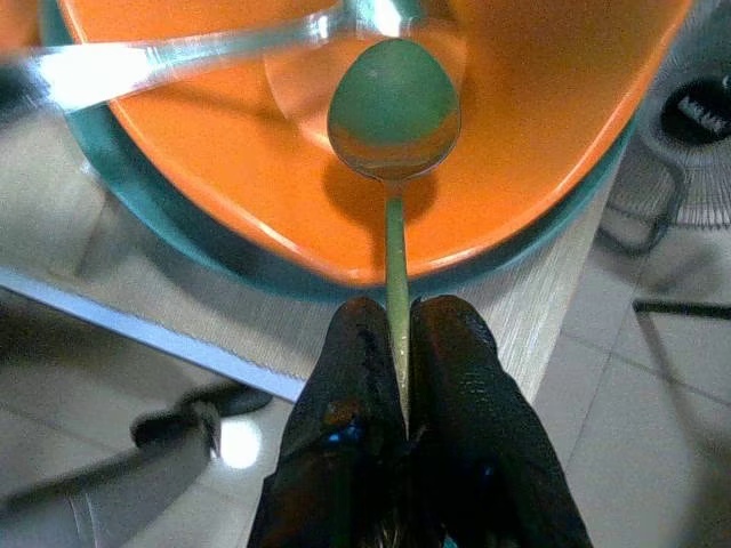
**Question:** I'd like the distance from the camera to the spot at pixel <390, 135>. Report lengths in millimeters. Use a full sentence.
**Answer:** The spot at pixel <390, 135> lies at roughly 129 millimetres from the camera.

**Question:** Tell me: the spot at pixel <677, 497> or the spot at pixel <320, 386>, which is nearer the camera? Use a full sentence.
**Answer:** Between the spot at pixel <677, 497> and the spot at pixel <320, 386>, the one more in the foreground is the spot at pixel <320, 386>.

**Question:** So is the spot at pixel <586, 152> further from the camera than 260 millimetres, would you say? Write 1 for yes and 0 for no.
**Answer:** 0

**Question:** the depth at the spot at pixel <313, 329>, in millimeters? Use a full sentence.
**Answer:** The spot at pixel <313, 329> appears at a camera distance of 191 millimetres.

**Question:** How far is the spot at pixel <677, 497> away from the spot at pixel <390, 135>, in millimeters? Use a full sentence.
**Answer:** The straight-line distance between the spot at pixel <677, 497> and the spot at pixel <390, 135> is 1013 millimetres.

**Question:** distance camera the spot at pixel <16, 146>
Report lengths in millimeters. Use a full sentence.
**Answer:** The z-distance from the camera to the spot at pixel <16, 146> is 192 millimetres.

